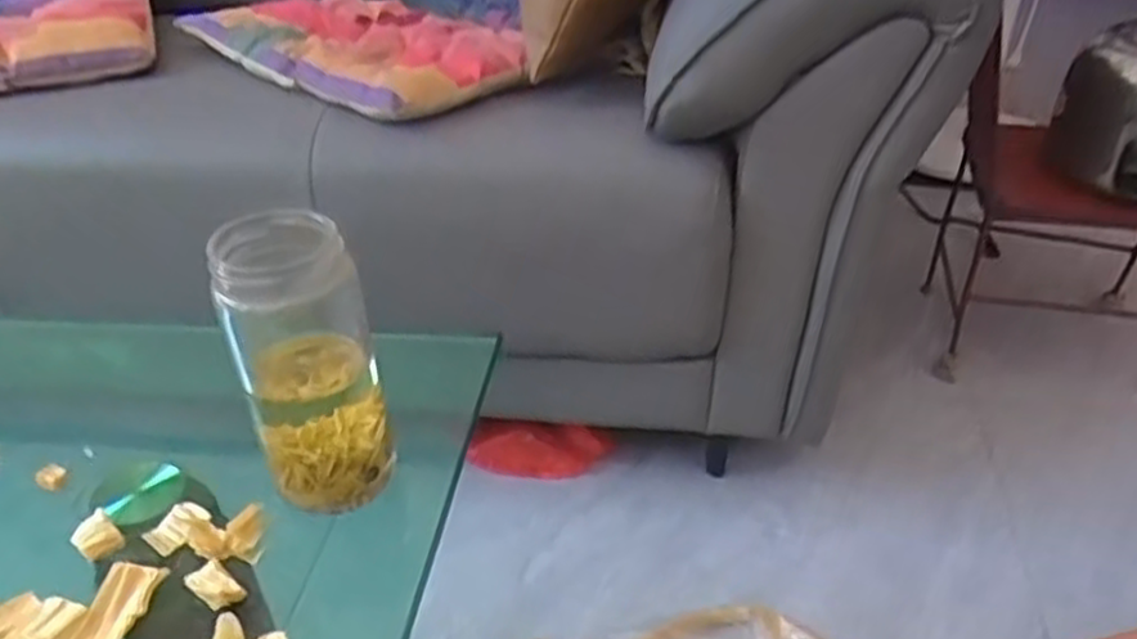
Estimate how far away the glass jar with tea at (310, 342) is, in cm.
48.2
